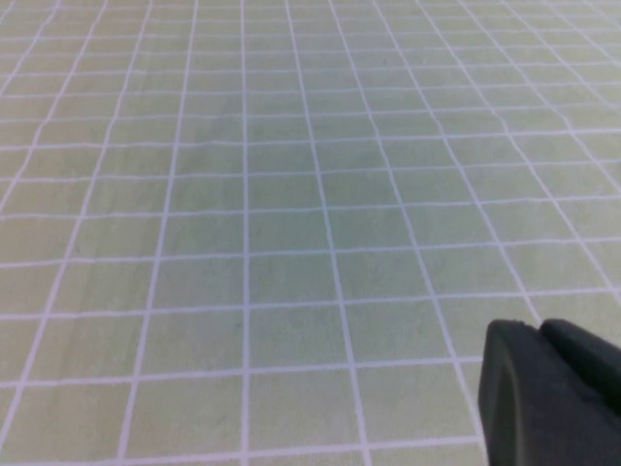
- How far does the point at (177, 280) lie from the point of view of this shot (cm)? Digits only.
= 32.4
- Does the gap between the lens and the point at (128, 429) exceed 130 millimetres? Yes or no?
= yes
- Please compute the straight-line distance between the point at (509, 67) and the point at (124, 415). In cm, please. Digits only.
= 46.0
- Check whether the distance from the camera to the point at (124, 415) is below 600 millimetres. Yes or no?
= yes
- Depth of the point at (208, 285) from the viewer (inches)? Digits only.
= 12.7
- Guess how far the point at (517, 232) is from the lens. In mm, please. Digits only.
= 361
